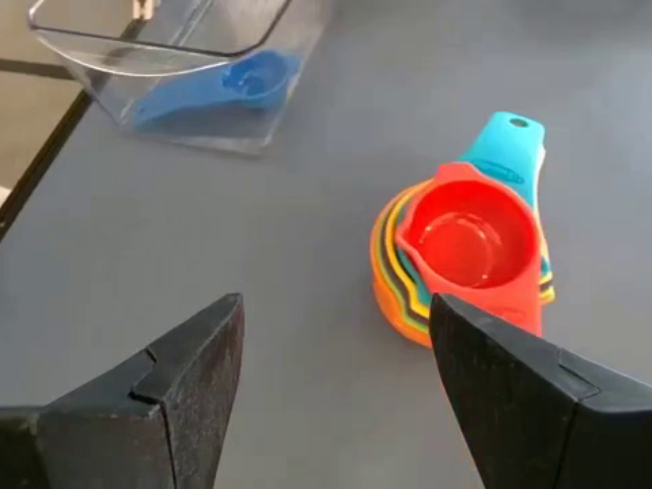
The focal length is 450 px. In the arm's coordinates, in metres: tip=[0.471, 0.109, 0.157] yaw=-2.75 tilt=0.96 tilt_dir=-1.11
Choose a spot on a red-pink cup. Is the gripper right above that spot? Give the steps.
Red-pink cup: pixel (467, 246)
Where the gripper would land: (353, 440)
Error right in the image ~ 0.060 m
Error up in the image ~ 0.076 m
Image right, in the arm's axes = (cos(yaw), sin(yaw)) = (cos(-2.75), sin(-2.75)) = (-0.924, -0.382)
Image up, in the arm's axes = (-sin(yaw), cos(yaw)) = (0.382, -0.924)
Move = error right * image right + error up * image up = 0.060 * (-0.924, -0.382) + 0.076 * (0.382, -0.924) = (-0.026, -0.093) m
New position = tip + move = (0.471, 0.109) + (-0.026, -0.093) = (0.445, 0.016) m
Distance to move = sqrt((-0.026)**2 + (-0.093)**2) = 0.097 m
Lined up (within 0.02 m)? 0.097 >= 0.02, so no
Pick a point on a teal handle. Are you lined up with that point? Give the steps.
Teal handle: pixel (510, 144)
Where the gripper would land: (353, 440)
Error right in the image ~ 0.088 m
Error up in the image ~ 0.128 m
Image right, in the arm's axes = (cos(yaw), sin(yaw)) = (cos(-2.75), sin(-2.75)) = (-0.924, -0.382)
Image up, in the arm's axes = (-sin(yaw), cos(yaw)) = (0.382, -0.924)
Move = error right * image right + error up * image up = 0.088 * (-0.924, -0.382) + 0.128 * (0.382, -0.924) = (-0.032, -0.152) m
New position = tip + move = (0.471, 0.109) + (-0.032, -0.152) = (0.439, -0.043) m
Distance to move = sqrt((-0.032)**2 + (-0.152)**2) = 0.155 m
Lined up (within 0.02 m)? 0.155 >= 0.02, so no
